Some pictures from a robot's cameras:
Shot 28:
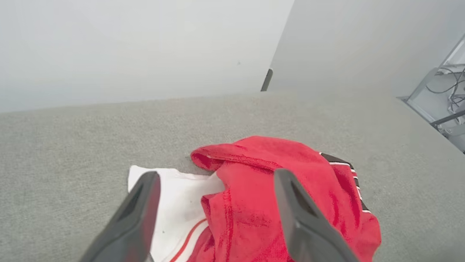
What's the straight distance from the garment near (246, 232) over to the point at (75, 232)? approximately 16.8cm
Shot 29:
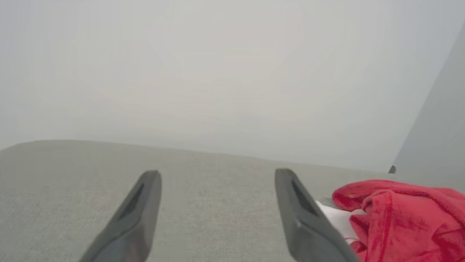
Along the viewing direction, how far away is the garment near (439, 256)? approximately 25.5cm
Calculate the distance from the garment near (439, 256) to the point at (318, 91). approximately 48.4cm
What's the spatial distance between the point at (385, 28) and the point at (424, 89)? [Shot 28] approximately 65.8cm
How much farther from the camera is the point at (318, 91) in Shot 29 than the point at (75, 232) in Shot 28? 42.9cm
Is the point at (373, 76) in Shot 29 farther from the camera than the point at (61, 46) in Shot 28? yes
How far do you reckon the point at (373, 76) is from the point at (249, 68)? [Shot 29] approximately 29.5cm
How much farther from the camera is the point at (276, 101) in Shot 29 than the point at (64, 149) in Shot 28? 35.3cm
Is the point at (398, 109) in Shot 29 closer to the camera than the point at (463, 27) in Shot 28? yes
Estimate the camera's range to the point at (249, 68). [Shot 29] approximately 65.4cm
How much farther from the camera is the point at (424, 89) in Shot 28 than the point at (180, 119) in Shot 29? 78.2cm
